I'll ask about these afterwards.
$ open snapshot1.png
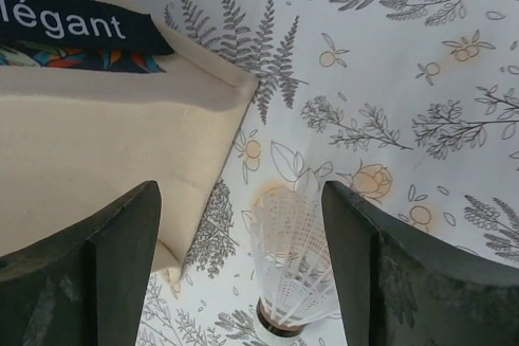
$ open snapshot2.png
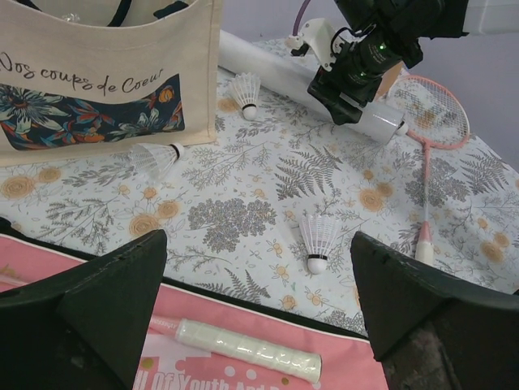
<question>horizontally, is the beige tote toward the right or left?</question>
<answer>Left.</answer>
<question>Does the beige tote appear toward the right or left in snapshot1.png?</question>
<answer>Left.</answer>
